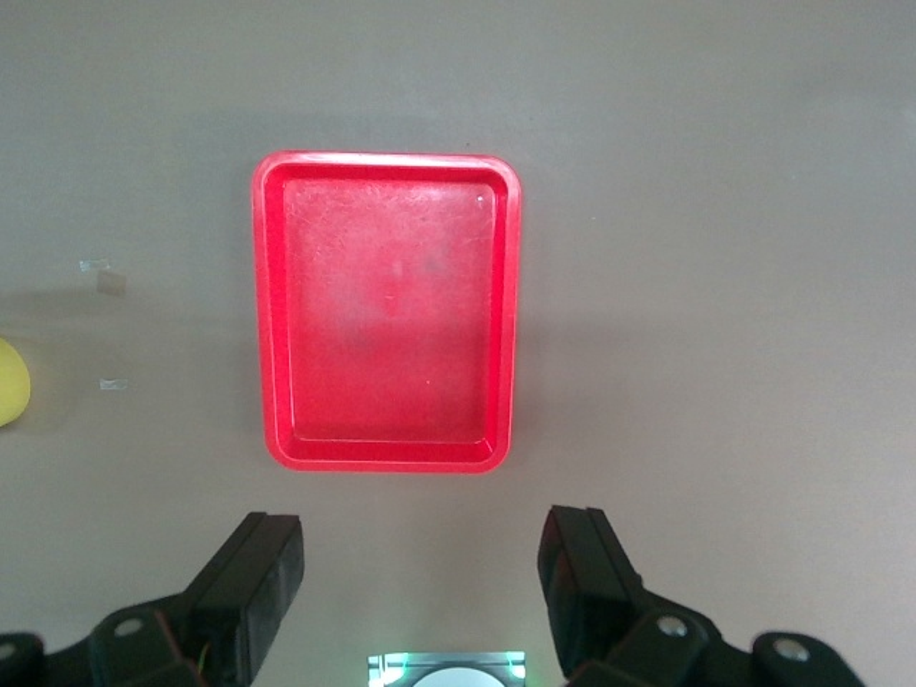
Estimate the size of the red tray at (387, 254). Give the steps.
Actual span ≈ 33.0 cm
Edges: (381, 469), (387, 154)
Span in the image = √((387 − 381)² + (469 − 154)²) = 315 px
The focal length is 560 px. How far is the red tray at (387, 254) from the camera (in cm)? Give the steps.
Distance = focal length × actual span ÷ span in the image = 560 × 33.0 ÷ 315 = 58.7 cm
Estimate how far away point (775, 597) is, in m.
0.68
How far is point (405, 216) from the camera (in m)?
0.57
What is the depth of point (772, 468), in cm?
64.4
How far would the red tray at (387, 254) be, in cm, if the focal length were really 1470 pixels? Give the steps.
Distance = focal length × actual span ÷ span in the image = 1470 × 33.0 ÷ 315 = 154.0 cm
